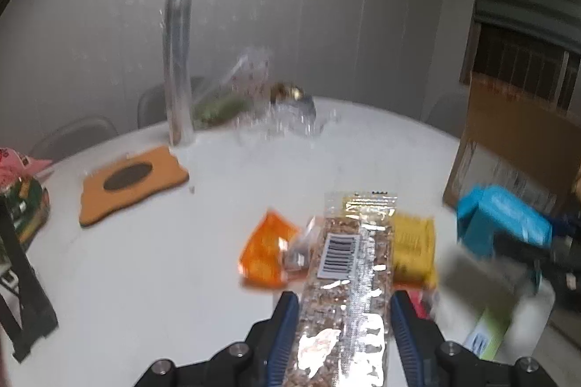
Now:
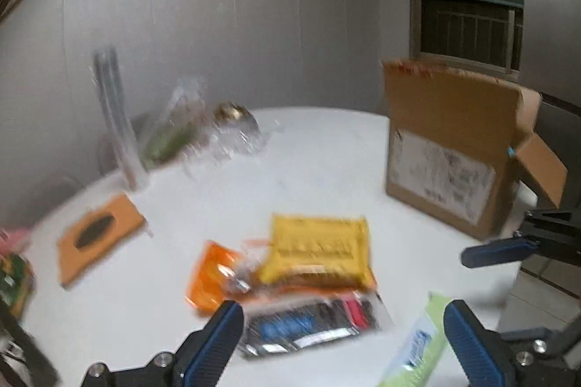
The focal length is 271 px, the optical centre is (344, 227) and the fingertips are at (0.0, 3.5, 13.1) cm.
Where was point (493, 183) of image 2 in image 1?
[551, 211]
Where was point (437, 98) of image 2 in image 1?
[517, 122]
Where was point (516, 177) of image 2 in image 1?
[570, 210]
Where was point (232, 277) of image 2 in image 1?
[289, 250]
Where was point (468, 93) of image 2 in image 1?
[546, 124]
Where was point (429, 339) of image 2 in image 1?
[485, 347]
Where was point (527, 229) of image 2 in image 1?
[573, 255]
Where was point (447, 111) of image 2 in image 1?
[523, 136]
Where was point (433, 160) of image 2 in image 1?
[500, 177]
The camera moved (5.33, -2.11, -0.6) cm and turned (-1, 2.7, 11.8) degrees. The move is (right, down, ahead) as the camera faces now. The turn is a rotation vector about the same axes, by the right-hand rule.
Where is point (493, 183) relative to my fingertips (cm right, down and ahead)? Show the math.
In image 1: (551, 211)
Lens distortion: too large to triangulate
Estimated depth ~ 25.4 cm
Right of the camera ~ 15.9 cm
Down from the camera ~ -4.6 cm
Offset = (right, down, depth) - fingertips = (15.9, -4.6, 25.4) - (0.0, 3.5, 13.1) = (15.9, -8.1, 12.3) cm
If I closed now, would that point be between the fingertips? no
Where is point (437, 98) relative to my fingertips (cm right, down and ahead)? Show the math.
In image 1: (517, 122)
Lens distortion: too large to triangulate
Estimated depth ~ 24.4 cm
Right of the camera ~ 9.5 cm
Down from the camera ~ -13.2 cm
Offset = (right, down, depth) - fingertips = (9.5, -13.2, 24.4) - (0.0, 3.5, 13.1) = (9.5, -16.7, 11.3) cm
If I closed now, would that point be between the fingertips? no
